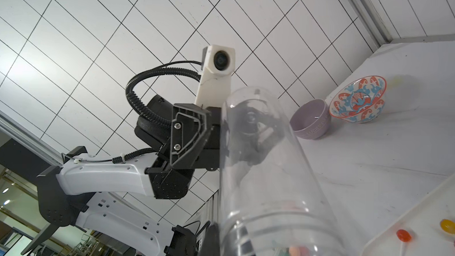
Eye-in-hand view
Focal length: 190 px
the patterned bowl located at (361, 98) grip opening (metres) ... 0.115
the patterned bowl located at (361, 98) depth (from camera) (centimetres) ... 48.0
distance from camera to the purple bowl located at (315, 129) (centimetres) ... 49.4
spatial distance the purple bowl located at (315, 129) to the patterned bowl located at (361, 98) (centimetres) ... 13.2
